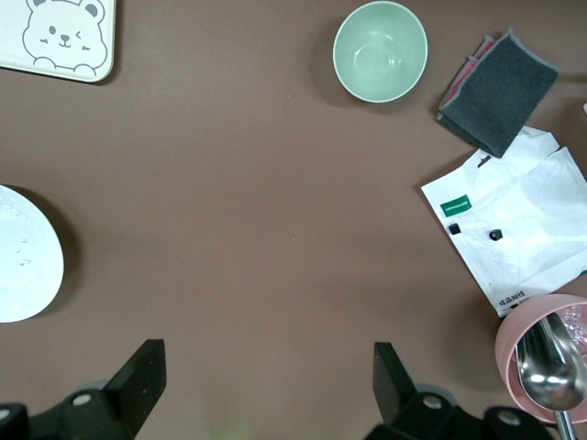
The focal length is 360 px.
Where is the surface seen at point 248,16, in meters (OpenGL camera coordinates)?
(-0.066, 0.285, -0.489)

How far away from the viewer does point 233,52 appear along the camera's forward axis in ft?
1.638

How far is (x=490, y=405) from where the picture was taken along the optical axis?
0.632m

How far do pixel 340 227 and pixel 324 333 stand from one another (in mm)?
186

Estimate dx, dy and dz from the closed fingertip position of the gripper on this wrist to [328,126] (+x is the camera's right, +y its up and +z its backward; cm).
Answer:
(5.9, 19.9, -35.9)

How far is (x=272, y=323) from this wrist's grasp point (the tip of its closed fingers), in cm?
44.7

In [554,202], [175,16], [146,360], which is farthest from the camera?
[554,202]

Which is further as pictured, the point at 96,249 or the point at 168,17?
the point at 96,249

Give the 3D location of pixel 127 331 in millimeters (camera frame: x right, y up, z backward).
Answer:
(-286, -187, -600)

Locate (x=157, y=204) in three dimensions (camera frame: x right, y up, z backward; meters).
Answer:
(-0.215, 0.026, -0.549)

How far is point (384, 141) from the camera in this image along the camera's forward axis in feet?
1.728

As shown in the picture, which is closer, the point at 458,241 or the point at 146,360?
the point at 146,360

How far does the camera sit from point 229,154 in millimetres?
532

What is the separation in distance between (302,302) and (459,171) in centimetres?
32.0

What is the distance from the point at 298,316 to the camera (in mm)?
593

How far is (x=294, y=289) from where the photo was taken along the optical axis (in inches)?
22.89

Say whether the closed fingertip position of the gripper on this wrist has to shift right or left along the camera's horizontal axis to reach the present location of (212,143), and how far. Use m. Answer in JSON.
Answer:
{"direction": "left", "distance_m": 0.113}

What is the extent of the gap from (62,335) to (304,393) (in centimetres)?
42.9

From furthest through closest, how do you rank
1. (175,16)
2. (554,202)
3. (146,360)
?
(554,202) > (175,16) > (146,360)

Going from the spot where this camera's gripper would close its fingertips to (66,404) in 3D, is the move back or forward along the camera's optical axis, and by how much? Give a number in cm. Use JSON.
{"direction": "back", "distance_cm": 6.1}

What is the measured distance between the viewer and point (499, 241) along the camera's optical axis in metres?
0.558

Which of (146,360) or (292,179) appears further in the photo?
(292,179)

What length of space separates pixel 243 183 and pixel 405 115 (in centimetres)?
26.1

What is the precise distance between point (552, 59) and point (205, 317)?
655mm

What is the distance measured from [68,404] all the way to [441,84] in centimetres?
55.1

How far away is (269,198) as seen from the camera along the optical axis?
54.7 cm

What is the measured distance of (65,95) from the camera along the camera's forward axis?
51.2 centimetres
